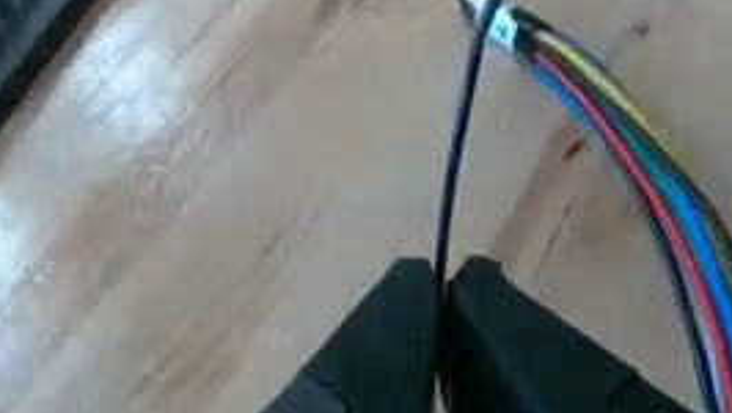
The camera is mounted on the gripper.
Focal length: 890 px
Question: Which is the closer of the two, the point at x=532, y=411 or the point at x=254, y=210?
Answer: the point at x=532, y=411

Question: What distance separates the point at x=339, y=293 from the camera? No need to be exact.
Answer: approximately 19 cm

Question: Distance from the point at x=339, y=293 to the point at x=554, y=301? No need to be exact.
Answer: approximately 5 cm

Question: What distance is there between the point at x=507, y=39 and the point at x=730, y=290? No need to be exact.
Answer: approximately 10 cm

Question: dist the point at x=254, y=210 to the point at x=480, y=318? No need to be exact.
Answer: approximately 14 cm

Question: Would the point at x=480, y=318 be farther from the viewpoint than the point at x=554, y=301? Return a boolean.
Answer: false

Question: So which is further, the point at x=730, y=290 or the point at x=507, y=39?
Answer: the point at x=507, y=39

